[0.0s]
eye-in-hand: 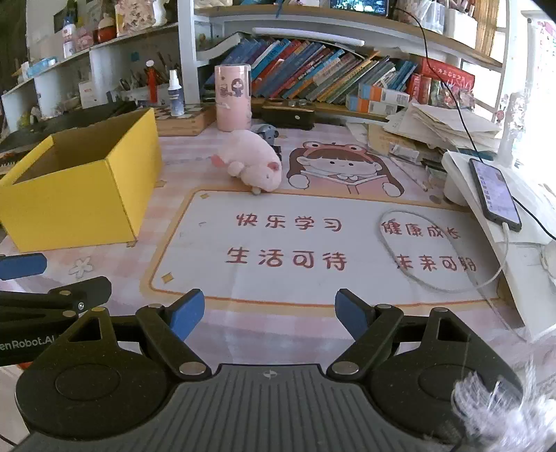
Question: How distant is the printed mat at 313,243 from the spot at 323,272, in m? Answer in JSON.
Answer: {"answer_m": 0.044}

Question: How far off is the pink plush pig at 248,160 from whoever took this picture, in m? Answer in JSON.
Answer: {"answer_m": 0.350}

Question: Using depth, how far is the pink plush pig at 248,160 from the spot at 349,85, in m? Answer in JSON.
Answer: {"answer_m": 0.507}

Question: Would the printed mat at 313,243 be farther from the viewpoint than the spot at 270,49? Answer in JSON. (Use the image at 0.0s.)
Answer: {"answer": false}

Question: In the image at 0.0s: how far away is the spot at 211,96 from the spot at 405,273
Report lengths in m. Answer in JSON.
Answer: {"answer_m": 0.678}

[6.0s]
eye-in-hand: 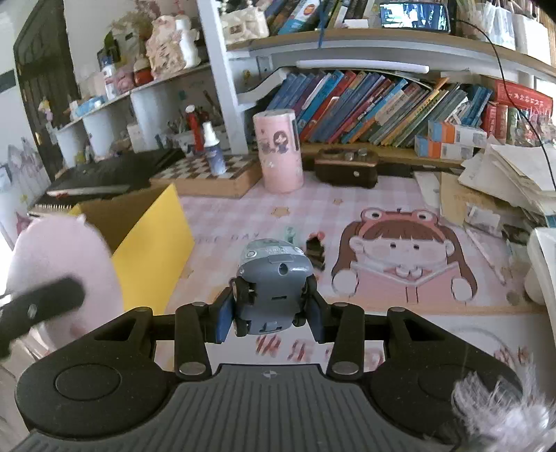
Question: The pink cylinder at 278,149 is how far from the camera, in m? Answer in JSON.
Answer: {"answer_m": 0.475}

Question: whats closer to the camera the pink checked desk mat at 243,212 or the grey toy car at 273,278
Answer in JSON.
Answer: {"answer": "grey toy car"}

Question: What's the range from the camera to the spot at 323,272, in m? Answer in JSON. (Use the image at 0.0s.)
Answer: {"answer_m": 0.273}

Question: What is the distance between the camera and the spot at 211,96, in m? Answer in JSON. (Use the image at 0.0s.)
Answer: {"answer_m": 0.669}

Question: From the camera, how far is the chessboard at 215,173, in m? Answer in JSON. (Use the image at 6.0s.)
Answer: {"answer_m": 0.547}

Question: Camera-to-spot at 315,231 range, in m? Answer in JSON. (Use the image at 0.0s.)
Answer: {"answer_m": 0.323}

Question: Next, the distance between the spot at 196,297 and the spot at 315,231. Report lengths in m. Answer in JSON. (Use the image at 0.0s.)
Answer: {"answer_m": 0.226}

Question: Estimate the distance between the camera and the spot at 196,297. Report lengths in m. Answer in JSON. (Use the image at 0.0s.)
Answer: {"answer_m": 0.120}

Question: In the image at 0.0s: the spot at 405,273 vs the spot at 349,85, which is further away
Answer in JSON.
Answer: {"answer": "spot at 349,85"}

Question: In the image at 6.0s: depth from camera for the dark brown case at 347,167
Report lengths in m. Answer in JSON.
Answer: {"answer_m": 0.487}

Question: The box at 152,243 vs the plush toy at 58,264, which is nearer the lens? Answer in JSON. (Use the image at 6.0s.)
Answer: {"answer": "plush toy"}

